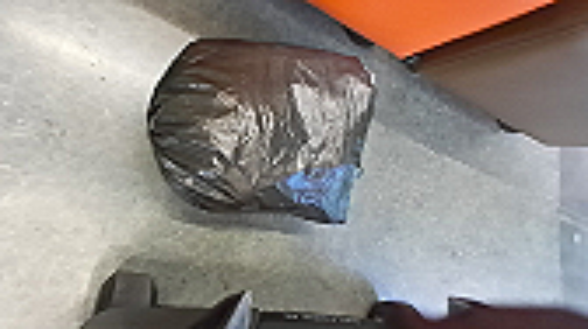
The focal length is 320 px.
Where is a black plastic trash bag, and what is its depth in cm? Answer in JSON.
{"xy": [246, 113], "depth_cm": 43.2}
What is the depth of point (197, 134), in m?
0.41
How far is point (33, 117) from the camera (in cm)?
48.8
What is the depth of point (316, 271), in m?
0.71
